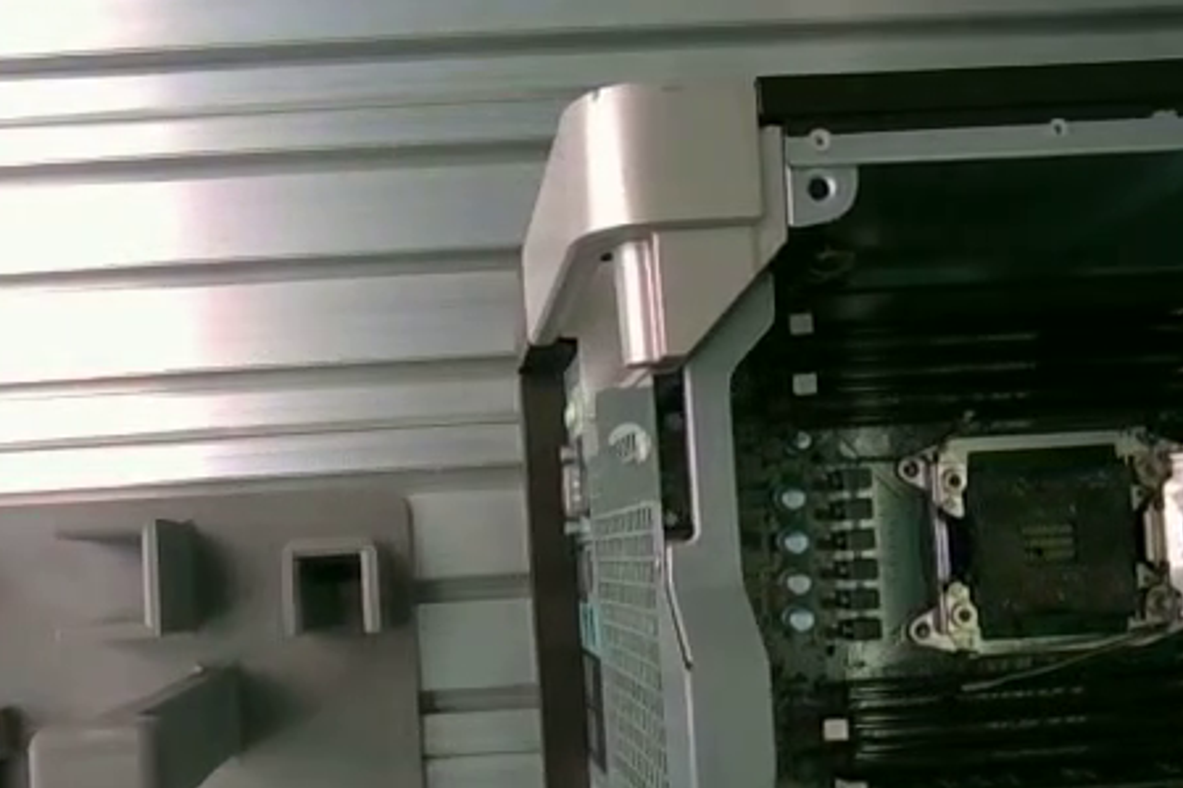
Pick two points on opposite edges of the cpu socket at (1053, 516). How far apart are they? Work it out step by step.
Physical size ≈ 7.2 cm
Endpoints: (1049, 436), (1060, 643)
Apparent size = √((1060 − 1049)² + (643 − 436)²) = 207 px
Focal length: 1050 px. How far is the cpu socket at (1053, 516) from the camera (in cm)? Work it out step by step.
Distance = focal length × physical size ÷ apparent size = 1050 × 7.2 ÷ 207 = 36.5 cm
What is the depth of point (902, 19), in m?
0.387
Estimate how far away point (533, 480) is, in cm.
36.0
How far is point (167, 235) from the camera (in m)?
0.379
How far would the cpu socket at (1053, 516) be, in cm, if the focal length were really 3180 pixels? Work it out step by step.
Distance = focal length × physical size ÷ apparent size = 3180 × 7.2 ÷ 207 = 110.6 cm
